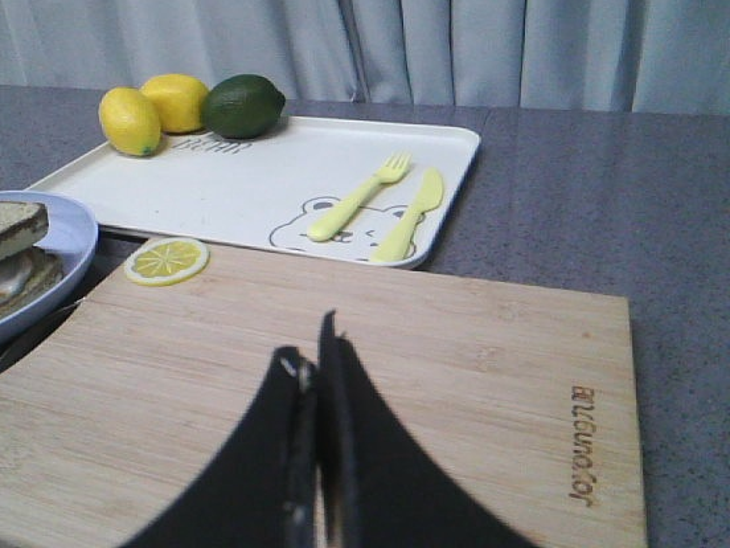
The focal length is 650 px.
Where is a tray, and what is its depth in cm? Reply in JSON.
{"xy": [251, 193], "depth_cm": 57.8}
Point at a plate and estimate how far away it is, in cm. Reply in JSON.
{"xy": [73, 227], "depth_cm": 51.7}
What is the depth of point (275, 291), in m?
0.42
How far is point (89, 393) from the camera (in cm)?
34.8
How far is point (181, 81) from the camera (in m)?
0.71
